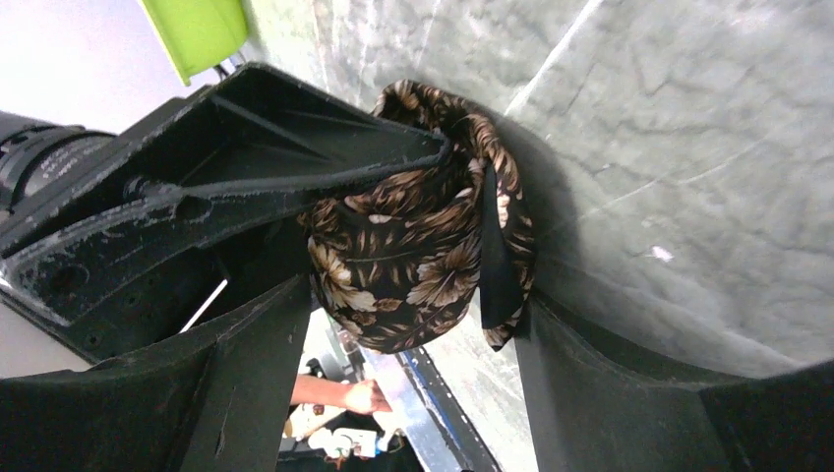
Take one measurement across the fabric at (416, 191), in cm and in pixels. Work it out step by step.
Actual size ≈ 9.2 cm
Edge pixels: (414, 82), (419, 344)
Size in pixels = √((419 - 414)² + (344 - 82)²) = 262 px
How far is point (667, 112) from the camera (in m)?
0.08
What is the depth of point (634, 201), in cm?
9.1
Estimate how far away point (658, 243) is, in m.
0.09
